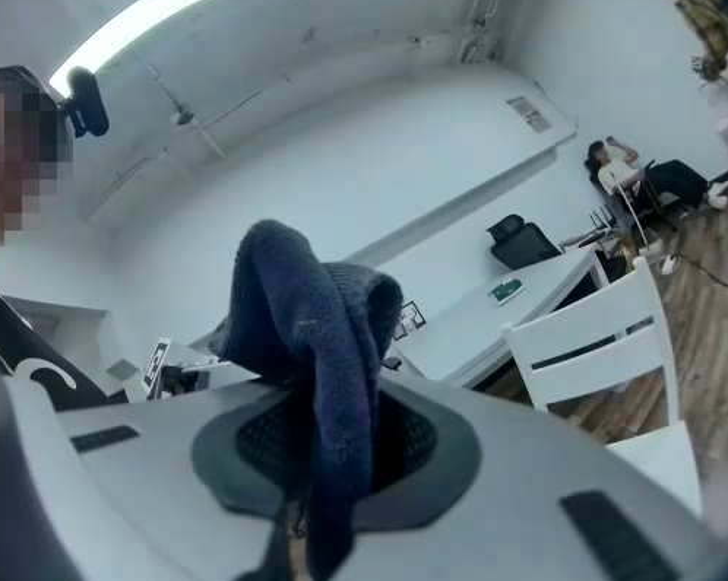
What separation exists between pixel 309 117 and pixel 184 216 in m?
1.49

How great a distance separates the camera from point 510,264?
144.6 cm

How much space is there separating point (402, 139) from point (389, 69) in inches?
38.02

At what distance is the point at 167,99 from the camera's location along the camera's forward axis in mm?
903

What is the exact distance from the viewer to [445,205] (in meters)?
1.63

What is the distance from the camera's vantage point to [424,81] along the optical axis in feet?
5.82

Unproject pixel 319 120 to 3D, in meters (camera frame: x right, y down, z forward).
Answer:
(-0.402, -1.578, 1.675)

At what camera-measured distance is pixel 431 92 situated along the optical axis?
1.75 meters

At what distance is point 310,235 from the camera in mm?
1591

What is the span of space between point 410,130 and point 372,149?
43.5cm

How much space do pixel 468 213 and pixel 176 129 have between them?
2578 mm

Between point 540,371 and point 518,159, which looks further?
point 518,159

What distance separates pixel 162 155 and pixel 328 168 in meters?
1.43

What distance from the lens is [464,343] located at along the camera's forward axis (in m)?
0.85

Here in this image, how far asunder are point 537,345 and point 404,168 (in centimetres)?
166.3

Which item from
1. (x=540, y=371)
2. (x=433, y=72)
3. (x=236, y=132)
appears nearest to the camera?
(x=540, y=371)

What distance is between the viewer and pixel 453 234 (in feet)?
5.69

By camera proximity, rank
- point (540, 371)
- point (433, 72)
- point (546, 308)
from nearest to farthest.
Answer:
point (540, 371), point (546, 308), point (433, 72)

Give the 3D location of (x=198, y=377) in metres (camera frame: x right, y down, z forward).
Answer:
(-0.157, 0.089, 0.178)

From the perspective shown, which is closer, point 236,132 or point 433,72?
point 236,132

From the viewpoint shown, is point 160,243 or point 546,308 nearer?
point 546,308

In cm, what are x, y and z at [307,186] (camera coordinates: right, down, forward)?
(-45.1, -83.8, 161.8)

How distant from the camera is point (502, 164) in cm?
166.9
